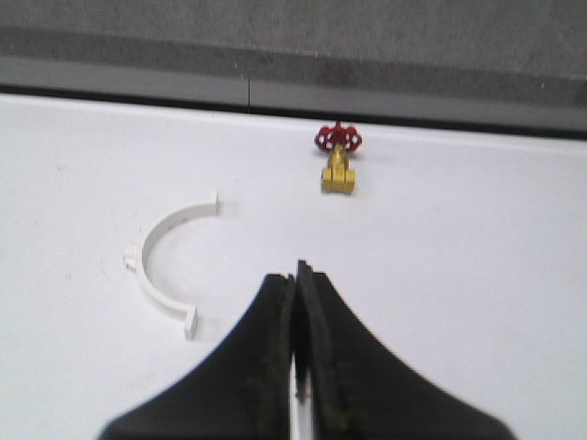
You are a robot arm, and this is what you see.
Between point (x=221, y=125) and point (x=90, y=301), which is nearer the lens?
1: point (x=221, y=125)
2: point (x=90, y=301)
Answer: 2
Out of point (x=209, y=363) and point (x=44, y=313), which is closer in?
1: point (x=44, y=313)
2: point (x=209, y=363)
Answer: 2
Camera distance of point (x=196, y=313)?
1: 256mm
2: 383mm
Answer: 2
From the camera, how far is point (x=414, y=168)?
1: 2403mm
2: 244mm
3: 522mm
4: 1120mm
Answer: 3
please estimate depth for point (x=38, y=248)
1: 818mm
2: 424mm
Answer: 2
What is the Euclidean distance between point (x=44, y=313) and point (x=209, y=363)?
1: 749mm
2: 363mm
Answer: 2
